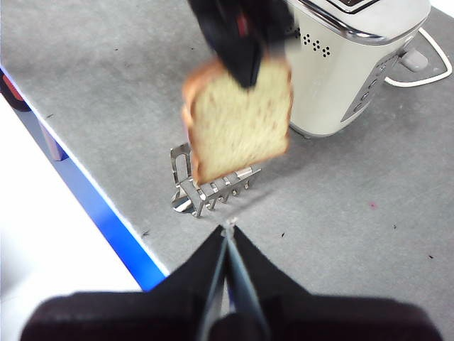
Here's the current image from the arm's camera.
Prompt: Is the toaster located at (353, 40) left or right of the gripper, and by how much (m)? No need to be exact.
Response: right 0.12

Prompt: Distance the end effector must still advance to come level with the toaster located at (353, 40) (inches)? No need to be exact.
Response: 9

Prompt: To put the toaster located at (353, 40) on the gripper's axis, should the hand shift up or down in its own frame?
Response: up

